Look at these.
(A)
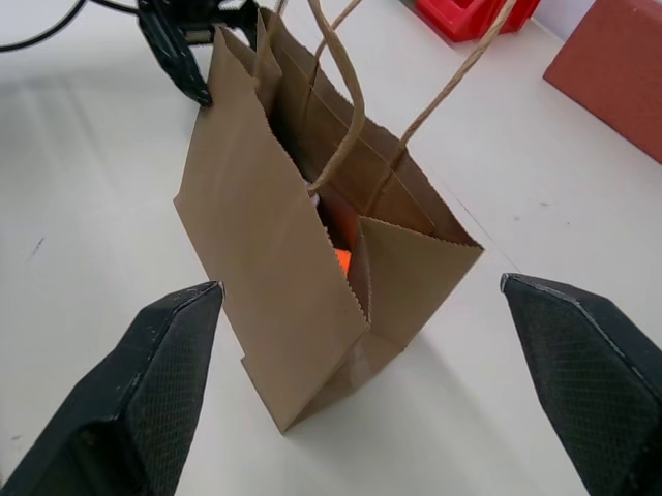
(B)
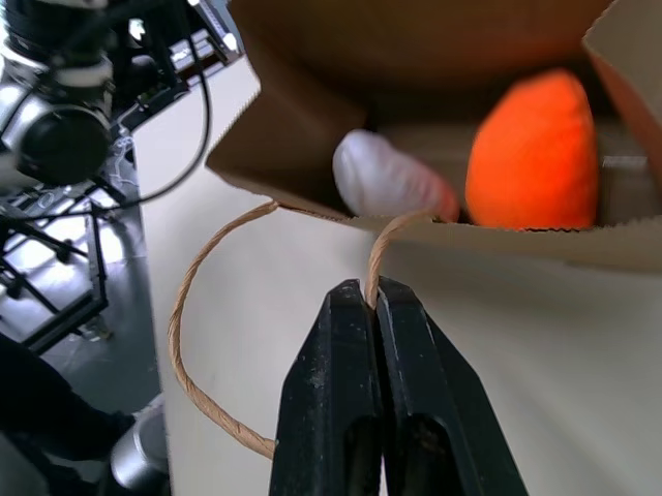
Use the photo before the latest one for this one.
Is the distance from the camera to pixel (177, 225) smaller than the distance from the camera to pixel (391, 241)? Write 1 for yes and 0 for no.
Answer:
0
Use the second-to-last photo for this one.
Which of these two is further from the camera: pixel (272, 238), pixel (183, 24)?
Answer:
Pixel (183, 24)
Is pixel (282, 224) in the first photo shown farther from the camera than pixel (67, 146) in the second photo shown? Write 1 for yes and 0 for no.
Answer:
0
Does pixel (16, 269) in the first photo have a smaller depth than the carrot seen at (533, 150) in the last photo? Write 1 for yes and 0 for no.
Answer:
0
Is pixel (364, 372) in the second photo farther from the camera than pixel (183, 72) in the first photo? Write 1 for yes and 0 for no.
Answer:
0
